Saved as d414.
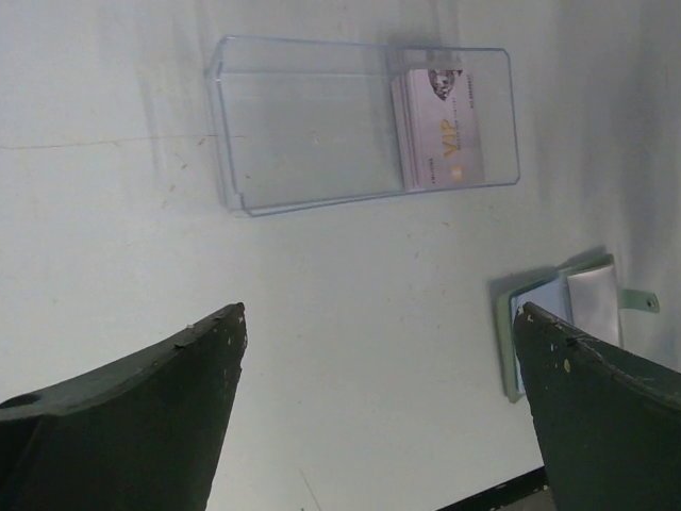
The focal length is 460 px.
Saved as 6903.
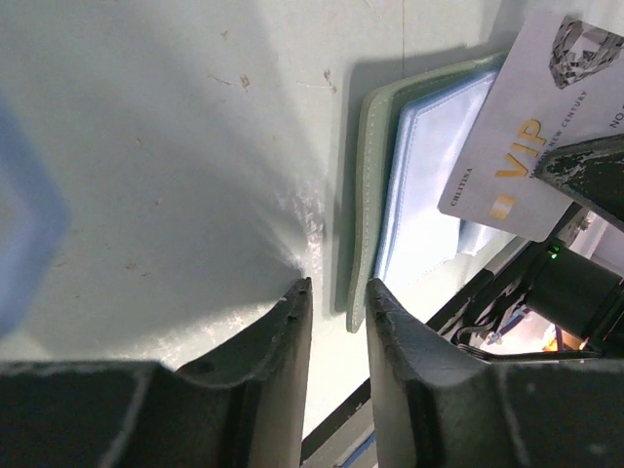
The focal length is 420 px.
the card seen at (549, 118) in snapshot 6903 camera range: 0.159 m.
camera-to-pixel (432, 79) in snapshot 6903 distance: 0.134 m.
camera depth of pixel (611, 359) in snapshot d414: 0.091 m.
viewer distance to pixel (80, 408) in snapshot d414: 0.074 m.
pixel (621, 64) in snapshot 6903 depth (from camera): 0.142 m.
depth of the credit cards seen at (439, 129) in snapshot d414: 0.330 m.
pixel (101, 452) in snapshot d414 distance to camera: 0.078 m.
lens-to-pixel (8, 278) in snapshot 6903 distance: 0.084 m.
